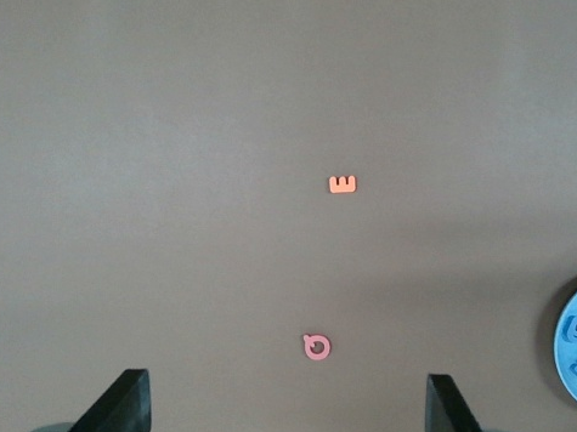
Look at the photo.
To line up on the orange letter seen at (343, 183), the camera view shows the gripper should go up.
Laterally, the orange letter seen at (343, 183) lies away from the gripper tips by 4.1 cm to the right.
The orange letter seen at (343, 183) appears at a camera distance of 59.6 cm.
